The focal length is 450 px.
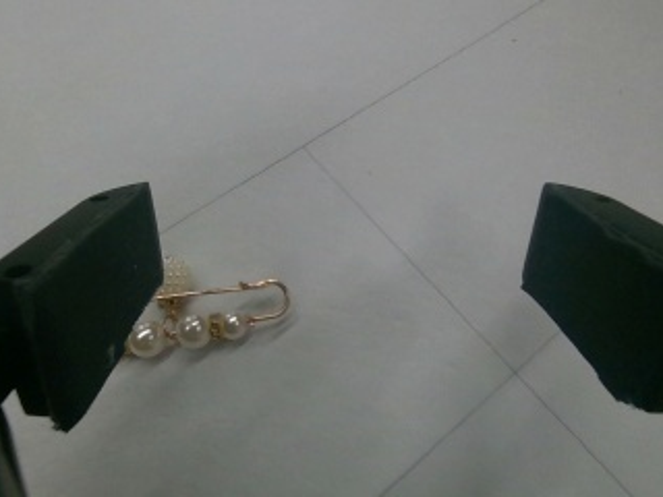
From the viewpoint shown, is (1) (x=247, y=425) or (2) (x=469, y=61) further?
(2) (x=469, y=61)

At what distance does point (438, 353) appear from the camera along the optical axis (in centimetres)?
12.2

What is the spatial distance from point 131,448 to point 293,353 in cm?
4.6

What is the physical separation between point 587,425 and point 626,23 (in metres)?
0.15

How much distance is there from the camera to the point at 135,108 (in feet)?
0.51

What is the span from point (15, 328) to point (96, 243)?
0.059 feet

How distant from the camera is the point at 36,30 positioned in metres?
0.17

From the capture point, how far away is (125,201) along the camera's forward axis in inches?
3.22

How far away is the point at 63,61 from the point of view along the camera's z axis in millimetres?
164

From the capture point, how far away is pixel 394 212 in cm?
14.0

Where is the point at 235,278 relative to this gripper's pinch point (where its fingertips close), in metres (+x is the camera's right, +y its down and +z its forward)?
(-0.028, 0.013, 0.021)

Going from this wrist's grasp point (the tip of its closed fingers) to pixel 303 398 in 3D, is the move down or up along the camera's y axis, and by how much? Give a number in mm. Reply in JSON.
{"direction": "down", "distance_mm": 43}

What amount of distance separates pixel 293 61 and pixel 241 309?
97 mm

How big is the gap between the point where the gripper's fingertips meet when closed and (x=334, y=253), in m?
0.03

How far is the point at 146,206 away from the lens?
89 mm

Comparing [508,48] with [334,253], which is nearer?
[334,253]

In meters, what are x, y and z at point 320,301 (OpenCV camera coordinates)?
(-0.003, 0.015, 0.127)

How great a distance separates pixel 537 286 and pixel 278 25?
0.459ft

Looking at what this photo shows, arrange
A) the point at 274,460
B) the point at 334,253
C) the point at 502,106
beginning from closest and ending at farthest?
the point at 274,460 → the point at 334,253 → the point at 502,106

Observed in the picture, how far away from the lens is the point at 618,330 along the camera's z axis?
0.07 meters

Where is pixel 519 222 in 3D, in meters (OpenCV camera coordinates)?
(0.057, -0.008, 0.140)

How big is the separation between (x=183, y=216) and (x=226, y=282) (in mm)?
27

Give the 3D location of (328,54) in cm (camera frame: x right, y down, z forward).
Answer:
(-0.1, -7.3, 16.8)

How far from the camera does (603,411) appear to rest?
0.12 m

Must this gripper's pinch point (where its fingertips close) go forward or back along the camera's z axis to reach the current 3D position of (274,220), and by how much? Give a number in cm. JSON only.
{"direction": "forward", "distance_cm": 3.0}

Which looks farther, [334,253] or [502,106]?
[502,106]

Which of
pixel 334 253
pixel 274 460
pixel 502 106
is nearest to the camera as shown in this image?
pixel 274 460
